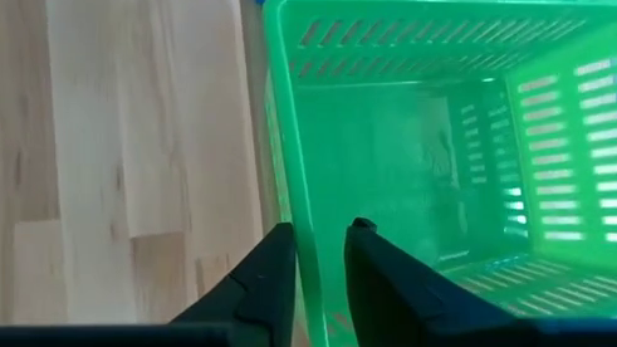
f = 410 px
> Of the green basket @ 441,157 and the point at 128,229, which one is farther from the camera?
the point at 128,229
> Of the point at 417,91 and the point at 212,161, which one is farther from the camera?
the point at 212,161
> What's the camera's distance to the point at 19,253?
roughly 10.4 in
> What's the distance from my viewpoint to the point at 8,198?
roughly 10.4 in
